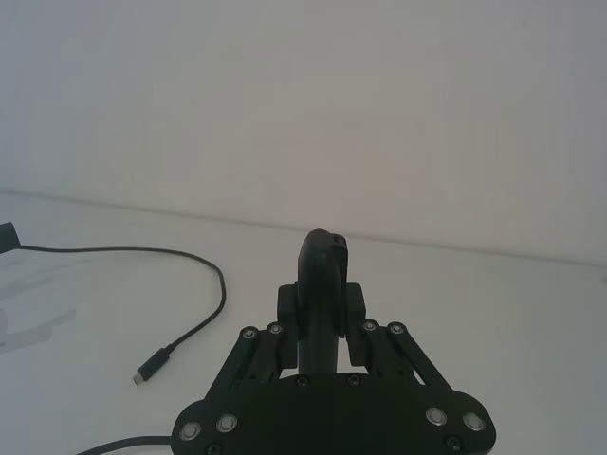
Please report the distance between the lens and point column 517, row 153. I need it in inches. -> 18.3in
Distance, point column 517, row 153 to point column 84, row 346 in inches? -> 20.5in
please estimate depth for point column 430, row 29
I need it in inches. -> 16.8in
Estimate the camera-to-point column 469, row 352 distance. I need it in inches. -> 12.6in
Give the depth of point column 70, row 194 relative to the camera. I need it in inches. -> 26.4in
